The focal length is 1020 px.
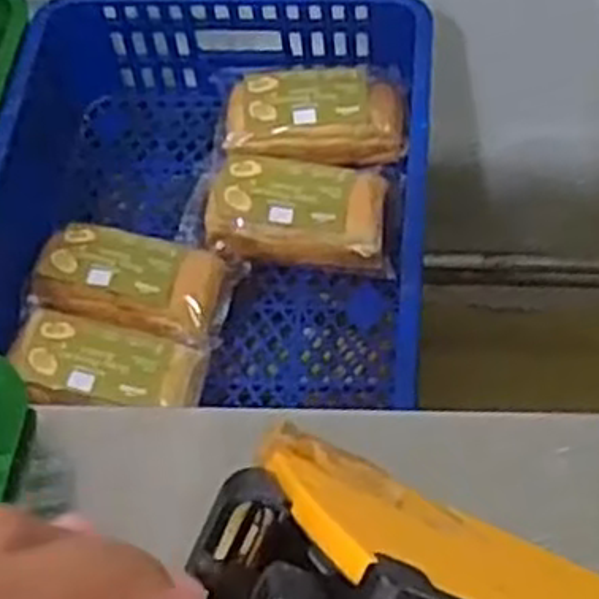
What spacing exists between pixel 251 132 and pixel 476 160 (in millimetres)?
550

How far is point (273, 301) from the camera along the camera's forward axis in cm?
106.0

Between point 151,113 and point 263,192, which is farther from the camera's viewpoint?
point 151,113

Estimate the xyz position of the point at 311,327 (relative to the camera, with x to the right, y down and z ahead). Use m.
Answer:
(0.012, 0.029, 1.051)

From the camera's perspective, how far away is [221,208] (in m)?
1.049

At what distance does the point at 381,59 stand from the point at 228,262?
0.284 meters

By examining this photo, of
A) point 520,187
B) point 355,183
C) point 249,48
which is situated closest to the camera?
point 355,183

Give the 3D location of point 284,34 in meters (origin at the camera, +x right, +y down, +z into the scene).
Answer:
(-0.016, -0.284, 1.136)

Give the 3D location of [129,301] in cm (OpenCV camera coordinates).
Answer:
(-16.4, 0.3, 99.0)

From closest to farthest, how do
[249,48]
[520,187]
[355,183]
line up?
[355,183]
[249,48]
[520,187]

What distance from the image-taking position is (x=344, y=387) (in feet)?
3.315

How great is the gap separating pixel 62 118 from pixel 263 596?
3.571 ft

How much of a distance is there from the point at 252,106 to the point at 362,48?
0.137 meters

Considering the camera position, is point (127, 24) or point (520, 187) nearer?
point (127, 24)

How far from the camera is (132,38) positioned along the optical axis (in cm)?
115.3

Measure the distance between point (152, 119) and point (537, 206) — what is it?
0.661 meters

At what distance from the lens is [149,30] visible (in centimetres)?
114.8

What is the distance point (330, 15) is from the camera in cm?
111.3

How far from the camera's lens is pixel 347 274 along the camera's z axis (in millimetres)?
1070

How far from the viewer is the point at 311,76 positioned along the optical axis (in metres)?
1.144

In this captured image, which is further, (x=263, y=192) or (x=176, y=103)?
(x=176, y=103)

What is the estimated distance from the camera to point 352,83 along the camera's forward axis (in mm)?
1128

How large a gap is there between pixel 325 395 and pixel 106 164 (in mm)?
392
